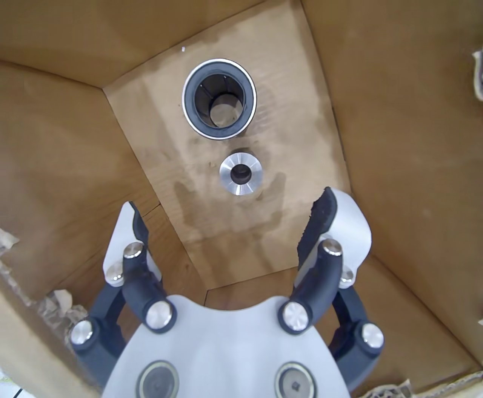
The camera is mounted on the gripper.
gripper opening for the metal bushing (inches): 1.4
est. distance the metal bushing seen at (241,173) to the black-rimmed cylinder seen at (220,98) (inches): 3.3
